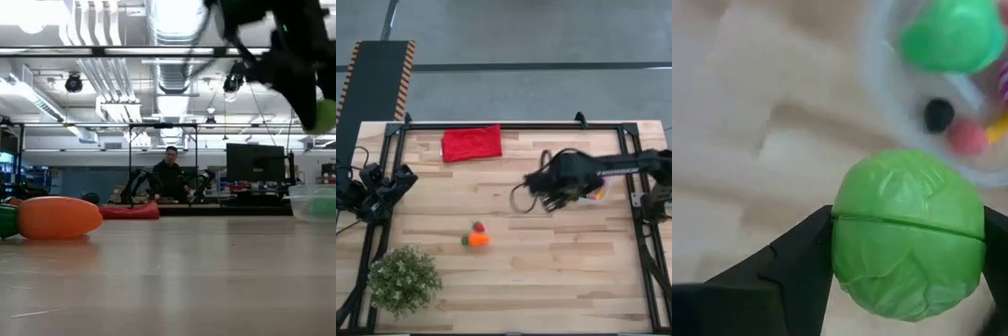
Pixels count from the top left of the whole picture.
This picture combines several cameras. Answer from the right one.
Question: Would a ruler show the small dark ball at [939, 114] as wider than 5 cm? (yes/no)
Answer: No

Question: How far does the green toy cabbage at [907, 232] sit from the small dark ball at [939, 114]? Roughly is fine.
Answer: ~17 cm

